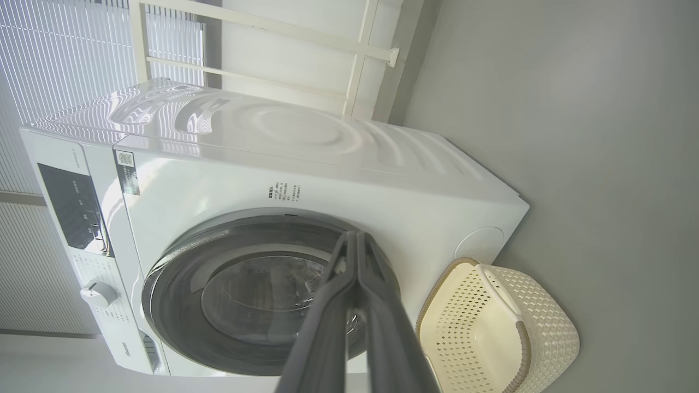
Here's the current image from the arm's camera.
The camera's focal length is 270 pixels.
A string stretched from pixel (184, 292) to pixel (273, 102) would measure 549 millimetres.
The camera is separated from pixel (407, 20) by 1089 millimetres.
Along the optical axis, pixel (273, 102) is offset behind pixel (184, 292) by 284 millimetres.
